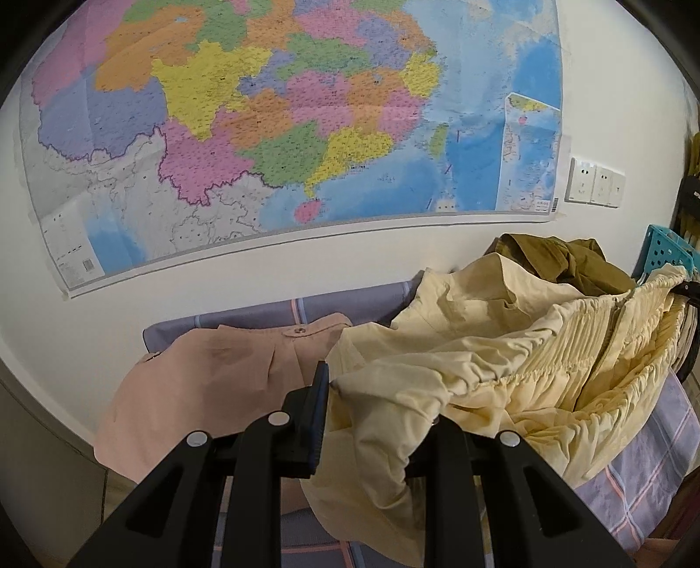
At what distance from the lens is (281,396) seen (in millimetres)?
273

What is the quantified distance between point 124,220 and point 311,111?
0.29 metres

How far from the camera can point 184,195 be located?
27.6 centimetres

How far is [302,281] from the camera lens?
391mm

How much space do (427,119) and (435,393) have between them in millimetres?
315

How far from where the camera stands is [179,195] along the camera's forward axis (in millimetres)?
273

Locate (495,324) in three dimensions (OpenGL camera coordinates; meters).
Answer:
(0.188, -0.029, -0.318)

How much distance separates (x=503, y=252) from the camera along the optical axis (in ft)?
1.22

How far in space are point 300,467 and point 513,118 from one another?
43.7 centimetres

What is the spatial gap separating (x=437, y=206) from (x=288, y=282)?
0.781ft

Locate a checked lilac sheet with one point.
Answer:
(648, 472)

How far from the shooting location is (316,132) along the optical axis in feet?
0.86

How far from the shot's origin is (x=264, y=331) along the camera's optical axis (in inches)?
15.27

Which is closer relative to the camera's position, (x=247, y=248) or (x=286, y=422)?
(x=286, y=422)

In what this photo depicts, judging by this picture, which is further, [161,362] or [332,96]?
[161,362]

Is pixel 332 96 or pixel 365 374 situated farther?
pixel 332 96

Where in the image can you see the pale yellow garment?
(503,350)

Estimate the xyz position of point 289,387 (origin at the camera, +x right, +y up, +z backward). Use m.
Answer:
(-0.068, -0.094, -0.282)

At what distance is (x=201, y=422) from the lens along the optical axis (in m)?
0.26
